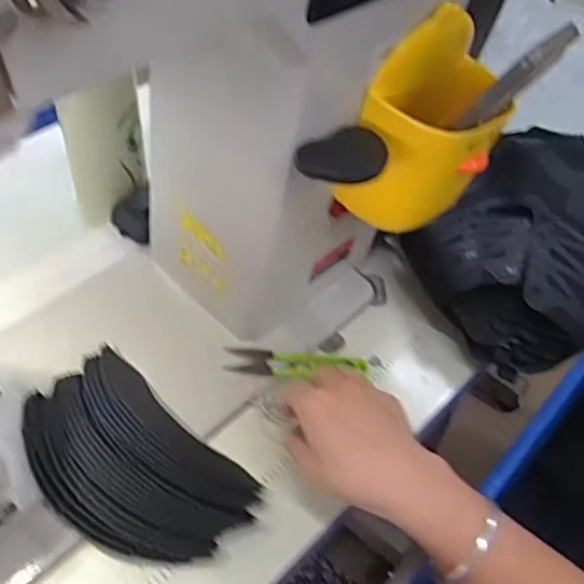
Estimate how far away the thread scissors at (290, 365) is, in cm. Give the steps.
Opposite edges: (230, 363), (369, 373)
Real size parallel to the image plane ≈ 11.8 cm
Apparent size = √((369 − 230)² + (373 − 363)²) = 139 px
Focal length ≈ 650 px
Depth = focal length × real size ÷ apparent size = 650 × 11.8 ÷ 139 = 55.2 cm
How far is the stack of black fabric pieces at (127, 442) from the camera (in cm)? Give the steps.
Opposite edges: (36, 391), (213, 554)
Real size parallel to the image plane ≈ 17.2 cm
Apparent size = √((213 − 36)² + (554 − 391)²) = 241 px
Depth = focal length × real size ÷ apparent size = 650 × 17.2 ÷ 241 = 46.4 cm
